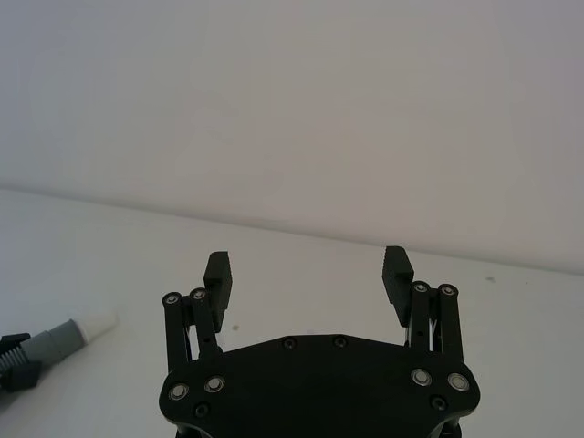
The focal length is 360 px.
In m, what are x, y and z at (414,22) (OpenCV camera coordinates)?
(0.115, -0.187, 0.338)

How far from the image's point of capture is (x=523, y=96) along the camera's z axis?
349 millimetres

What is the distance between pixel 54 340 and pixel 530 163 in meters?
0.472

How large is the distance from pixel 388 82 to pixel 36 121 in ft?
1.568

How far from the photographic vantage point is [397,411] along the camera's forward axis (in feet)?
0.307

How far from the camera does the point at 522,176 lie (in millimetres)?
386

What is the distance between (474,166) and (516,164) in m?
0.043

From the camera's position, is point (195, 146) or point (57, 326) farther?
point (195, 146)

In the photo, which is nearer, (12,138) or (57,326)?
(57,326)

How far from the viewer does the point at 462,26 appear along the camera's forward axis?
33.3cm

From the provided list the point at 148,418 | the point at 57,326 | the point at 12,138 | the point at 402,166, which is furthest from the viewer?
the point at 12,138

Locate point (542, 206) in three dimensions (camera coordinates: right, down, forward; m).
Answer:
(0.278, -0.014, 0.397)

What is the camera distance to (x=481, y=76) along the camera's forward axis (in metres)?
0.348

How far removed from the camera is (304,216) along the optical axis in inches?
18.32

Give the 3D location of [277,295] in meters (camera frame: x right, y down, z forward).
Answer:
(-0.015, 0.072, 0.338)

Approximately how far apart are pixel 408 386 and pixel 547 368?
261mm

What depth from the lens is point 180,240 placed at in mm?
427

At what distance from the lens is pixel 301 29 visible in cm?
35.9

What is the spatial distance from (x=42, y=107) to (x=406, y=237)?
20.33 inches

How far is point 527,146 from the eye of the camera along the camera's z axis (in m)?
0.370

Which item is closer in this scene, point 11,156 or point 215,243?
point 215,243

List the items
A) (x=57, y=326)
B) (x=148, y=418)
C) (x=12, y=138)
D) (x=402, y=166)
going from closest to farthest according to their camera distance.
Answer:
(x=148, y=418) → (x=57, y=326) → (x=402, y=166) → (x=12, y=138)

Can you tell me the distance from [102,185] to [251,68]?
0.993 ft
